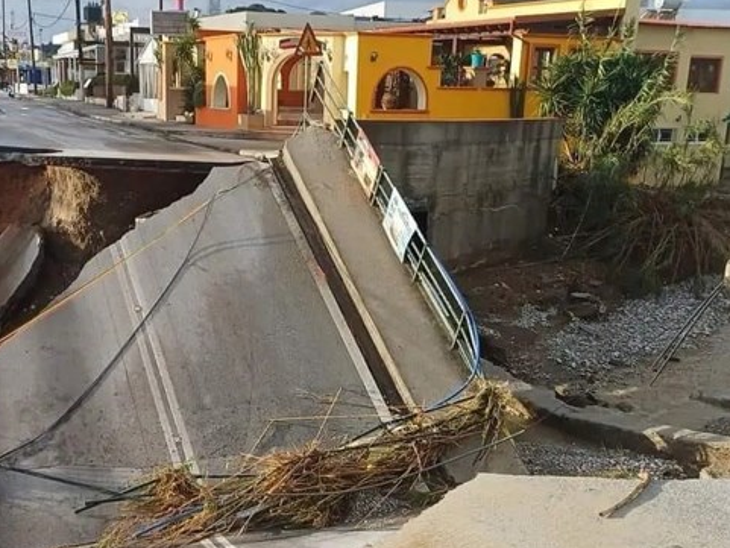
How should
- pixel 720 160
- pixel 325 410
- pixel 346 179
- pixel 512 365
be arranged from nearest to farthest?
pixel 325 410
pixel 346 179
pixel 512 365
pixel 720 160

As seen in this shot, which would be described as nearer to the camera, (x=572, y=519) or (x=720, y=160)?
(x=572, y=519)

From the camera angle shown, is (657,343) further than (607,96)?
No

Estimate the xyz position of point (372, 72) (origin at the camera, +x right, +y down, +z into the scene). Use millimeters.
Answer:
(173, -4869, 21293)

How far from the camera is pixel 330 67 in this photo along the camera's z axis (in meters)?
22.4

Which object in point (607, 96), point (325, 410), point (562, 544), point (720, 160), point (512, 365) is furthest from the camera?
point (720, 160)

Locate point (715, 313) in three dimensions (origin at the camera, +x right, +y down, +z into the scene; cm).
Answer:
(700, 79, 1828)

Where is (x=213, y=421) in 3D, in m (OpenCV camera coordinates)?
(-1.50, 1.45, 8.59)

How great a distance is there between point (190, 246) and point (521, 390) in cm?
462

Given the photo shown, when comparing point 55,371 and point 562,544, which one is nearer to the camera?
point 562,544

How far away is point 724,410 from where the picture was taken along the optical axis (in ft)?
42.3

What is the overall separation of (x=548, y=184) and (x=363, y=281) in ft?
33.5

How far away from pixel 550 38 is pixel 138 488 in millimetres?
19224

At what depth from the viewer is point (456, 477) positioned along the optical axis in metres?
8.12

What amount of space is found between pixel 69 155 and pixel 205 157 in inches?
92.1

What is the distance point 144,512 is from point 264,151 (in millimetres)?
9900

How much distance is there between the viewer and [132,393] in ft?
28.8

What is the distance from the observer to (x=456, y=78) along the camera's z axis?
25.1 meters

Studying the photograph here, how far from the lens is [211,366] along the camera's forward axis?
9.19m

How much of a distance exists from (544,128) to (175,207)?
34.1 ft

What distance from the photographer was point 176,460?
26.7 feet

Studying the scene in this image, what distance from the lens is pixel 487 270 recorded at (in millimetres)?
18458

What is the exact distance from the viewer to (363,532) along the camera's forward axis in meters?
7.20
